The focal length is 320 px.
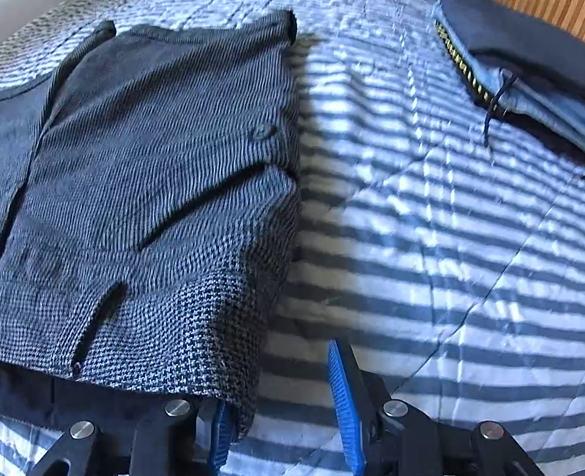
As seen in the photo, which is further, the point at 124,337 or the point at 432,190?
the point at 432,190

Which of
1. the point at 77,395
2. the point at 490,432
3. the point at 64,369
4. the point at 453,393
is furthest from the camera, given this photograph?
the point at 453,393

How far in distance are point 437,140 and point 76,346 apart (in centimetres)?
31.6

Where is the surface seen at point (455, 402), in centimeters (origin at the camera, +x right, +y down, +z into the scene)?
(9.7, 9.5, 15.6)

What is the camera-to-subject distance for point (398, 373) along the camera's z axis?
6.51 inches

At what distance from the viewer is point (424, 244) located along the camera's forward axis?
0.213 metres

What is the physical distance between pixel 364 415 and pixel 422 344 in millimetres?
118

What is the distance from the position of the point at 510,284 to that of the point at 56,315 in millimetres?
295

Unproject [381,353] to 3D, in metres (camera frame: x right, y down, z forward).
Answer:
(0.051, 0.065, 0.172)

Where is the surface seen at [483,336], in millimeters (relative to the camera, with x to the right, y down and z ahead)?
(125, 61, 179)

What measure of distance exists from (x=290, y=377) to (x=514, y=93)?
0.345 m

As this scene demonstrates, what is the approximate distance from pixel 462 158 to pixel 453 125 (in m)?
0.050

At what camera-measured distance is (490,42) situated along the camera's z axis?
9.68 inches

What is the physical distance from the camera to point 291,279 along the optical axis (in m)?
0.193

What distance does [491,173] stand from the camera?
0.852ft

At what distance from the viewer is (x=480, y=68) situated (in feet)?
0.911

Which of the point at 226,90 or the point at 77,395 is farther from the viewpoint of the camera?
the point at 226,90

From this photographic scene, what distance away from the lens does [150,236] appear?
184mm

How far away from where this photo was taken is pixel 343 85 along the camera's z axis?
30.4cm

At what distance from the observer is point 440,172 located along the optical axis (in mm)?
252

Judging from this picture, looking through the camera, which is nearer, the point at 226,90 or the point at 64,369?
the point at 64,369

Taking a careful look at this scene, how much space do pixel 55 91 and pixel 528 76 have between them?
493 mm

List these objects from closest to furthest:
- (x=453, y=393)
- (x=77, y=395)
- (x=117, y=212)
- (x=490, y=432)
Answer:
(x=490, y=432), (x=77, y=395), (x=453, y=393), (x=117, y=212)
